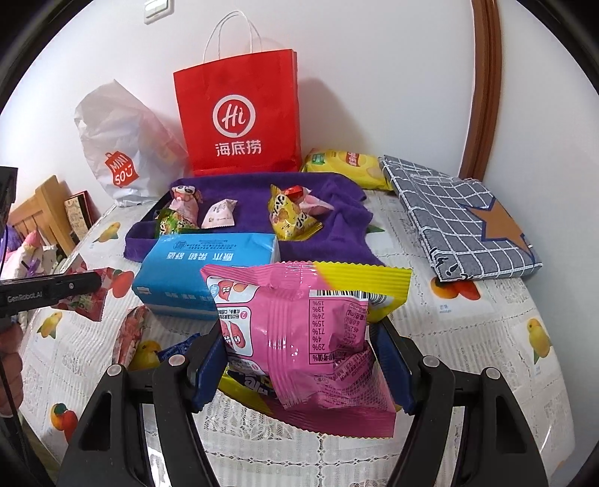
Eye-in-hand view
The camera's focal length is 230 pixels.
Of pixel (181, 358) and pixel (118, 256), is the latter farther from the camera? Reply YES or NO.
YES

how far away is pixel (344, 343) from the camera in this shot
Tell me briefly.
Roughly 8.9 cm from the viewpoint.

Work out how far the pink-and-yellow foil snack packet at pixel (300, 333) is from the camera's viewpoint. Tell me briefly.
Depth: 8.6 cm.

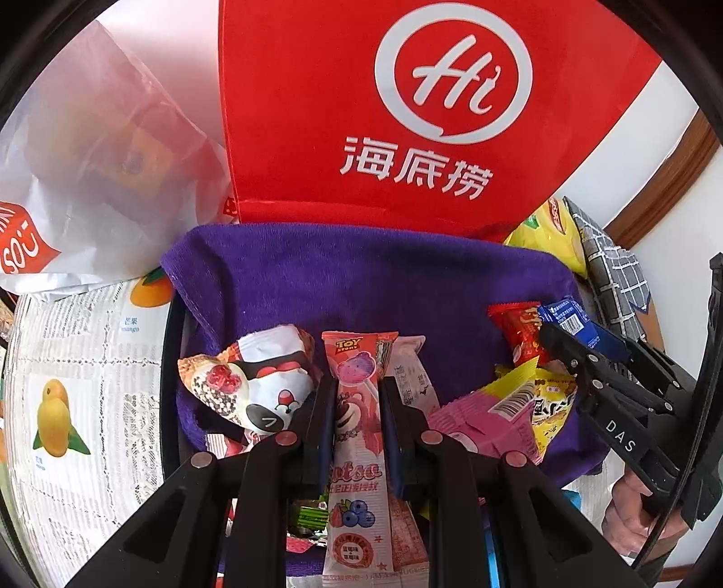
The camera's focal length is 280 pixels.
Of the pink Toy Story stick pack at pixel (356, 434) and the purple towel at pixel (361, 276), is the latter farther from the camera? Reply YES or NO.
YES

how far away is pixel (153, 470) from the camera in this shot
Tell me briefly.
Roughly 12.2 cm from the viewpoint.

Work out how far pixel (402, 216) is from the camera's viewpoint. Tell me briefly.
Depth: 18.4 cm.

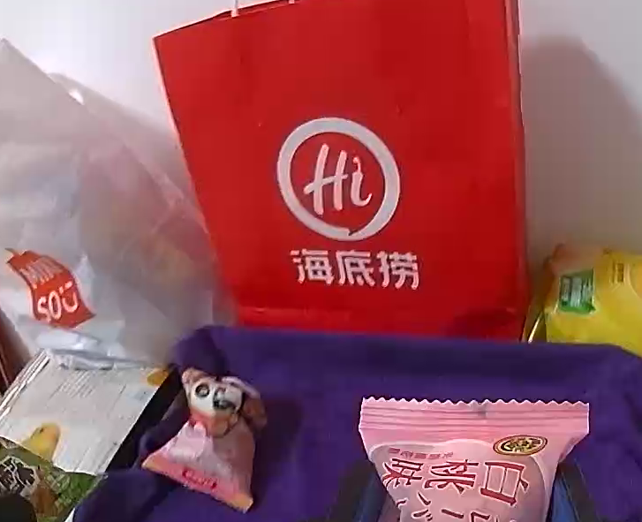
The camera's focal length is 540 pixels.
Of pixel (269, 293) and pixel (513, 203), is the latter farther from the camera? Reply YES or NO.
NO

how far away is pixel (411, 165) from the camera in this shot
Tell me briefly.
Roughly 31.8 cm from the viewpoint.

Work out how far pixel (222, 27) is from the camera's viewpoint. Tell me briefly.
Depth: 31.5 cm.

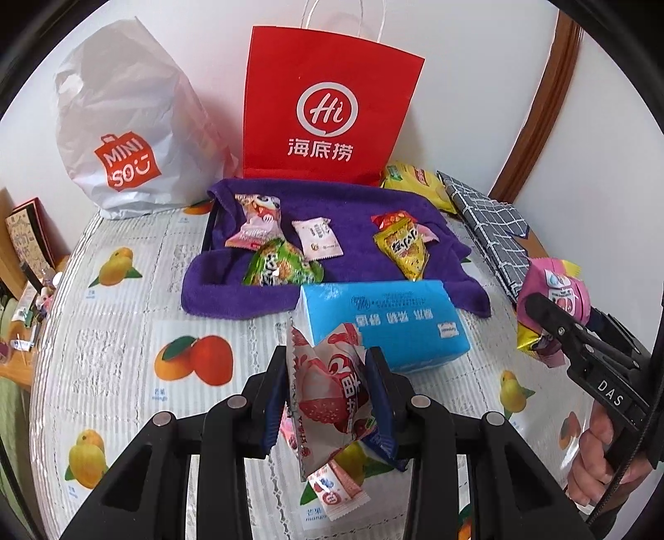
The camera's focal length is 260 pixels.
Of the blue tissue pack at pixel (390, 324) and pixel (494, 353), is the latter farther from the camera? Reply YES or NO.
YES

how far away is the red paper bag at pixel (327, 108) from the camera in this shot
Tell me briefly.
Roughly 28.4 cm from the viewpoint.

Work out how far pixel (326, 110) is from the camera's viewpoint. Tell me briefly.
Depth: 28.7 cm.

